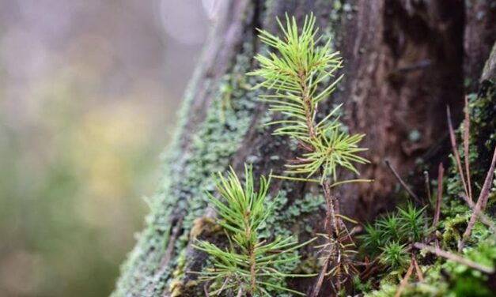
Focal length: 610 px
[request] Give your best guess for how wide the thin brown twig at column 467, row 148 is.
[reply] Something like 0.2 cm.
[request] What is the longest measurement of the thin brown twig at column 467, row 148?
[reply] close to 5.0 cm
